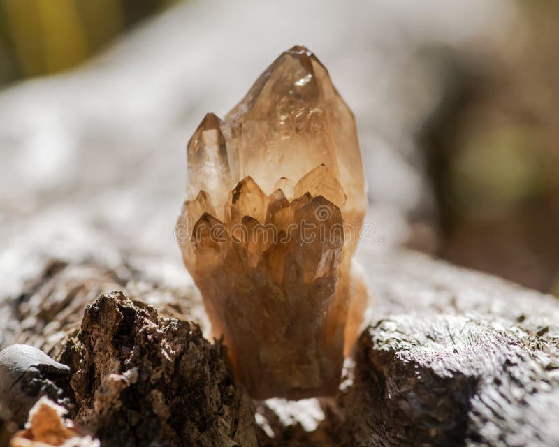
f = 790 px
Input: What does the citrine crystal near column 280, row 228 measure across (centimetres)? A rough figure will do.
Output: About 3 cm.
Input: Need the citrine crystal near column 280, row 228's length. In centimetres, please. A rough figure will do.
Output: About 6 cm.
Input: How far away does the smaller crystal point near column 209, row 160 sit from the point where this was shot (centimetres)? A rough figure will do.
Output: About 14 cm.
